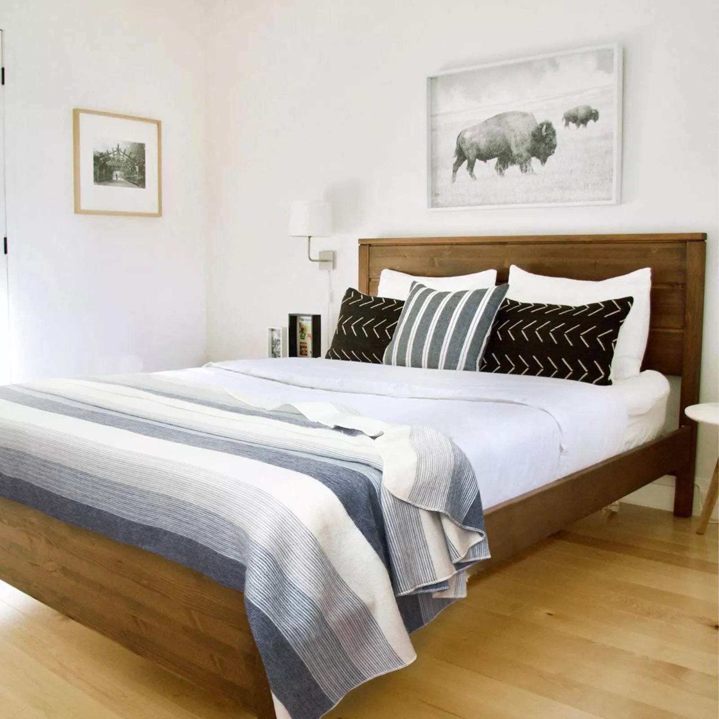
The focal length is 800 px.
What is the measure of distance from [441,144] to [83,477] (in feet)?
8.56

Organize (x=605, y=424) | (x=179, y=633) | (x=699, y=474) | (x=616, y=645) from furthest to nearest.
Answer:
(x=699, y=474) → (x=605, y=424) → (x=616, y=645) → (x=179, y=633)

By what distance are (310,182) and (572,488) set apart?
104 inches

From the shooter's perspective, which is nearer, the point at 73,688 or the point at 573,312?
the point at 73,688

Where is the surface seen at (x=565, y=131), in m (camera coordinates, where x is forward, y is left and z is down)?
(3.53, -0.90, -1.00)

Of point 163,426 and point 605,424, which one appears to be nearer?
point 163,426

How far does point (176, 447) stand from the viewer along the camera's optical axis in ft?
6.51

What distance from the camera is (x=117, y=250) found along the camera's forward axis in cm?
470

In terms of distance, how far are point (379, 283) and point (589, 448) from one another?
5.80 feet

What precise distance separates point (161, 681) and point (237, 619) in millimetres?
544

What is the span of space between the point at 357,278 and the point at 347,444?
2537 millimetres

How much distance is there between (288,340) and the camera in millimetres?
4477

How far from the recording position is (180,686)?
2.00 m

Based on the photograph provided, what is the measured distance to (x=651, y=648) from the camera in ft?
7.17

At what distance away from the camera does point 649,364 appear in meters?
3.35

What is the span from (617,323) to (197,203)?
2.98 m

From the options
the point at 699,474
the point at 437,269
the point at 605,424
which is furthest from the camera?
the point at 437,269

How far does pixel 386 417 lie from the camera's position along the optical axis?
2387 mm

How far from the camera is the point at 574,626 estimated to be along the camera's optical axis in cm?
232

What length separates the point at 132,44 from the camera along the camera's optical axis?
4648 millimetres

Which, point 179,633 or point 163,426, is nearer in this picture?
point 179,633

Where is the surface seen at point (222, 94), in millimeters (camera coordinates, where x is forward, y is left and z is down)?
(4961, 845, -1639)

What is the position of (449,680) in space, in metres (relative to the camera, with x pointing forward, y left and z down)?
(2.01, -0.23, 0.80)
